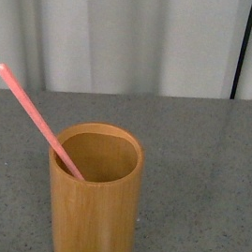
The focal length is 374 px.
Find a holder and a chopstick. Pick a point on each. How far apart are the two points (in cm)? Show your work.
Holder: at (95, 216), depth ≈ 30.7 cm
Chopstick: at (39, 121), depth ≈ 30.8 cm
Gap across the image ≈ 9.1 cm
Depth gap = 30.8 - 30.7 = 0.1 cm
Distance = √(gap across the image² + depth gap²) = √(9.1² + 0.1²) = 9.1 cm
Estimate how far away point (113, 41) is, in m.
0.603
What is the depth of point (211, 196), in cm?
44.3
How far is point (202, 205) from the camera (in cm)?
43.1
